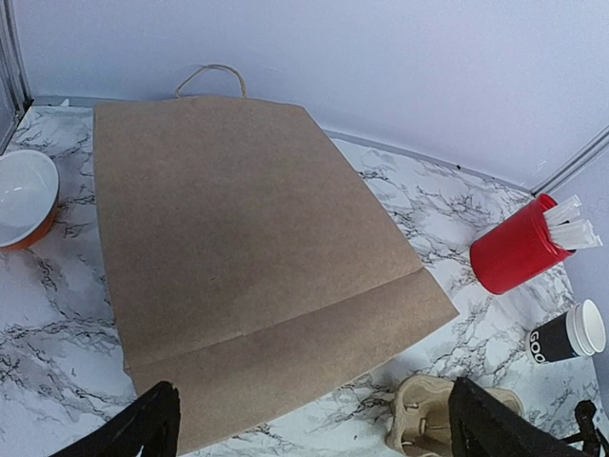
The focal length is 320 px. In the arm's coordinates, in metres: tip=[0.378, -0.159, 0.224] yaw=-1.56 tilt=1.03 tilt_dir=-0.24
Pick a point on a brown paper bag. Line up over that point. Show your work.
Brown paper bag: at (265, 281)
Spot straight below the gripper: (254, 405)
Offset right in the image ~ 0.005 m
Offset up in the image ~ 0.083 m
Image right, in the arm's axes = (cos(yaw), sin(yaw)) = (cos(-1.56), sin(-1.56)) = (0.011, -1.000)
Image up, in the arm's axes = (-sin(yaw), cos(yaw)) = (1.000, 0.011)
Move = offset right * image right + offset up * image up = 0.005 * (0.011, -1.000) + 0.083 * (1.000, 0.011) = (0.083, -0.004) m
Target = tip + move = (0.378, -0.159) + (0.083, -0.004) = (0.461, -0.163) m
Length of the move = sqrt(0.083**2 + (-0.004)**2) = 0.083 m
Already lined up (within 0.02 m)? 0.083 >= 0.02, so no
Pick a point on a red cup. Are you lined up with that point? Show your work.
Red cup: at (517, 251)
Spot straight below the gripper: (254, 405)
Offset right in the image ~ 0.373 m
Offset up in the image ~ 0.182 m
Image right, in the arm's axes = (cos(yaw), sin(yaw)) = (cos(-1.56), sin(-1.56)) = (0.011, -1.000)
Image up, in the arm's axes = (-sin(yaw), cos(yaw)) = (1.000, 0.011)
Move = offset right * image right + offset up * image up = 0.373 * (0.011, -1.000) + 0.182 * (1.000, 0.011) = (0.186, -0.371) m
Target = tip + move = (0.378, -0.159) + (0.186, -0.371) = (0.564, -0.530) m
Length of the move = sqrt(0.186**2 + (-0.371)**2) = 0.415 m
Lined up (within 0.02 m)? 0.415 >= 0.02, so no
